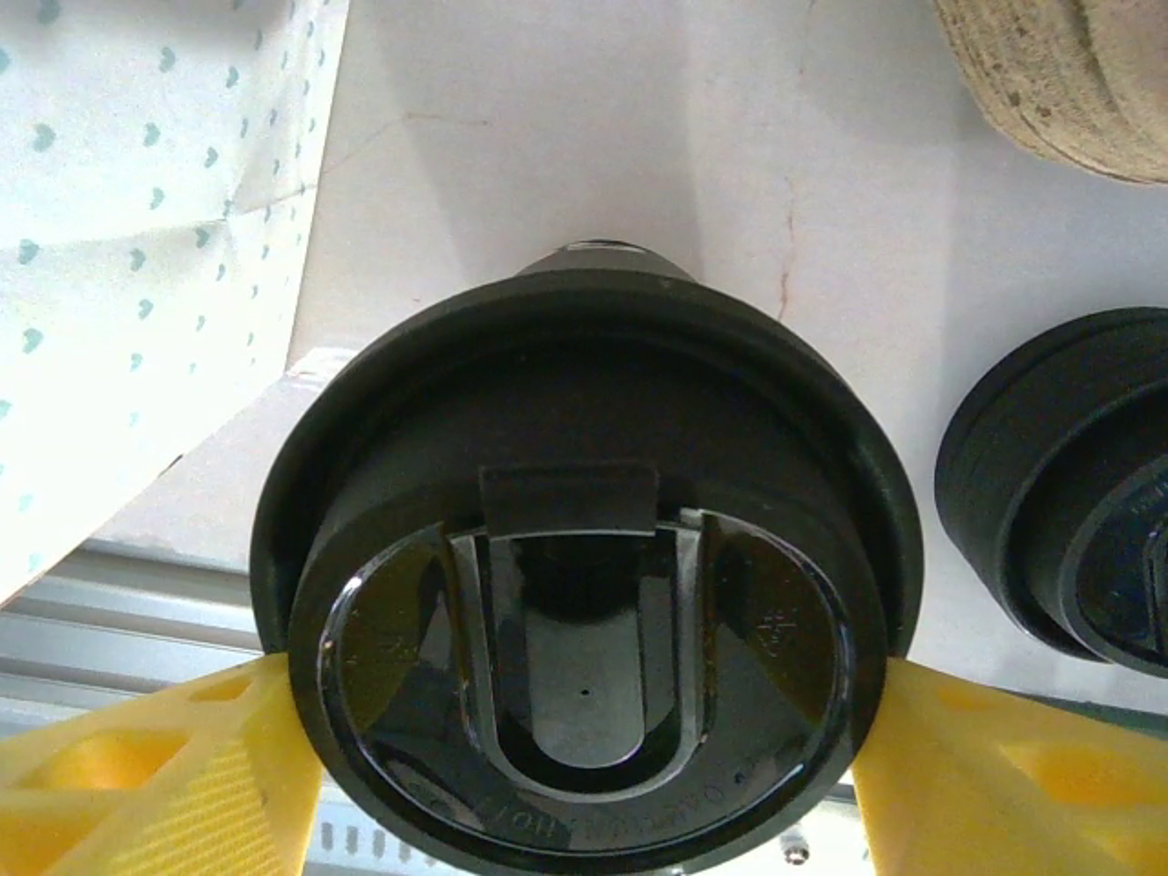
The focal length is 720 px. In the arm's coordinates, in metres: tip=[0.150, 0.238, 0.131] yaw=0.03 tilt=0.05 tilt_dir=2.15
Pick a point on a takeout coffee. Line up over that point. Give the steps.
Takeout coffee: pixel (584, 603)
Going straight down, the gripper lands at: (590, 694)
Gap right in the picture ~ 0.000 m
Gap up in the picture ~ 0.020 m
Picture right, in the arm's axes = (cos(yaw), sin(yaw)) = (cos(0.03), sin(0.03)) = (1.000, 0.030)
Picture up, in the arm's axes = (-sin(yaw), cos(yaw)) = (-0.030, 1.000)
Move = gap right * picture right + gap up * picture up = 0.000 * (1.000, 0.030) + 0.020 * (-0.030, 1.000) = (-0.001, 0.020) m
Target = tip + move = (0.150, 0.238) + (-0.001, 0.020) = (0.149, 0.258) m
Length of the move = sqrt((-0.001)**2 + 0.020**2) = 0.02002 m
Lined up before moving (within 0.02 m)? 0.02002 >= 0.02, so no
